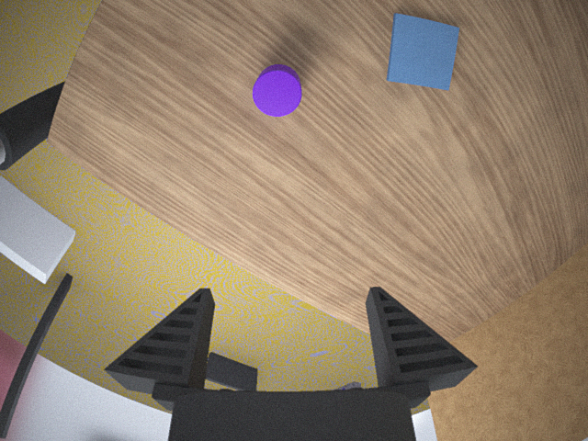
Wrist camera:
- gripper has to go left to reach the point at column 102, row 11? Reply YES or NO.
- YES
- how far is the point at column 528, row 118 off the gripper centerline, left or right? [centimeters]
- Taken left-right from the claw, the point at column 528, row 118 is located 33.5 centimeters to the right.
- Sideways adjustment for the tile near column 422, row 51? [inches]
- The lateral move that lines the hand up with the tile near column 422, row 51 is 5.7 inches to the right.
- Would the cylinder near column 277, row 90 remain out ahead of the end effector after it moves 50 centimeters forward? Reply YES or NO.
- NO
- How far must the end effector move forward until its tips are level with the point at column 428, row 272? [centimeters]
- The point at column 428, row 272 lies ahead of the gripper tips, along the gripper axis, by 24.9 centimeters.
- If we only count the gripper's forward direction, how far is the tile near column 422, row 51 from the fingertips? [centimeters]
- The gripper's remaining advance to be level with the tile near column 422, row 51 is 25.0 centimeters.
